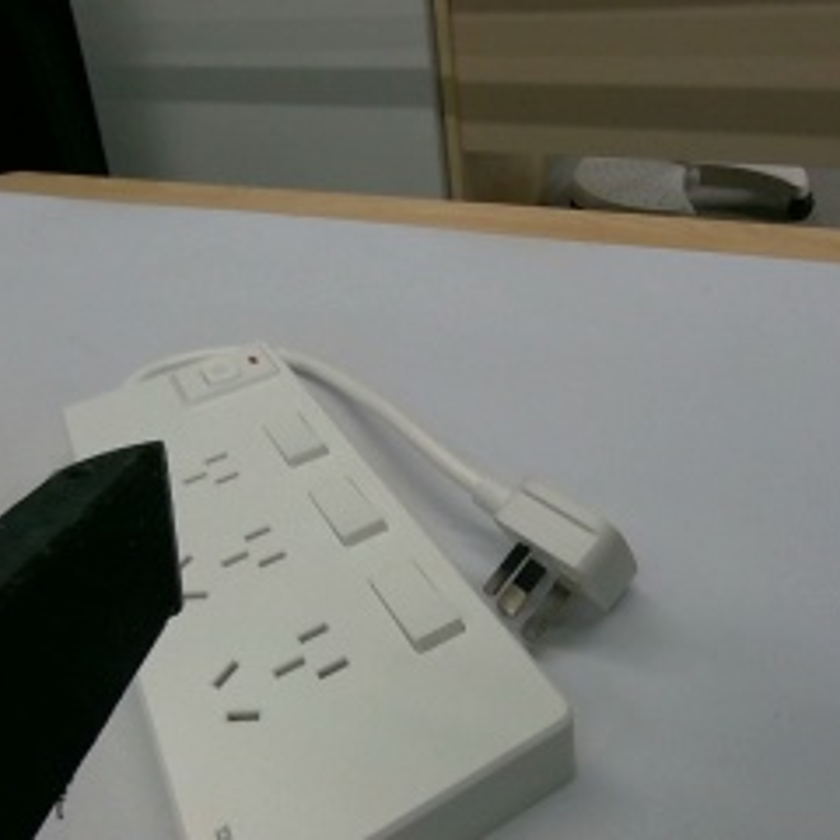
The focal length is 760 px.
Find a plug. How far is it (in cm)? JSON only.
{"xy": [568, 537], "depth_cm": 20.4}
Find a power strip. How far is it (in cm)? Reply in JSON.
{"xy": [362, 712], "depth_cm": 17.5}
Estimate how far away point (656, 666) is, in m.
0.21
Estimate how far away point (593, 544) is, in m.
0.20
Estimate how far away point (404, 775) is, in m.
0.16
